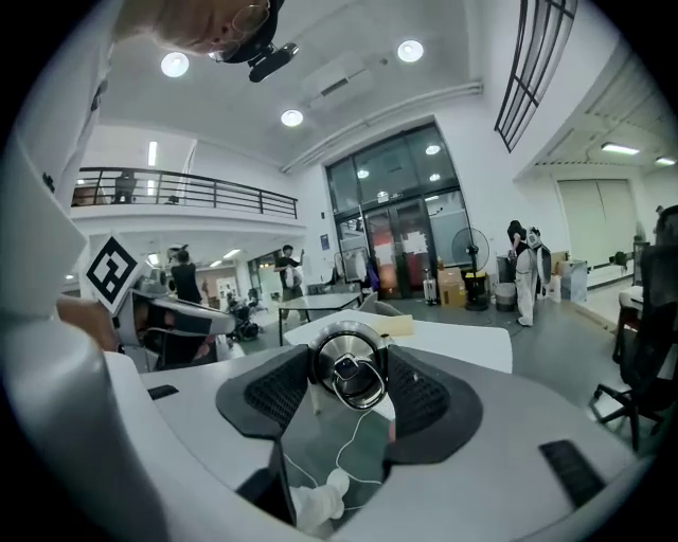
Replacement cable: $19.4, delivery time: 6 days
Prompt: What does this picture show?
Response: A fisheye view from a gripper holding a shiny round metal object, in a large white workspace with tables, people, a balcony and tall glass doors.

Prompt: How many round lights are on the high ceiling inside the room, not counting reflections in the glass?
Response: There are three round ceiling lights.

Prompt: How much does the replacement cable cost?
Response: $19.4

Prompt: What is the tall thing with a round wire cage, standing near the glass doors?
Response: A standing fan.

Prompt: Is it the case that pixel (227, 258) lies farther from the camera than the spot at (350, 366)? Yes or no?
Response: yes

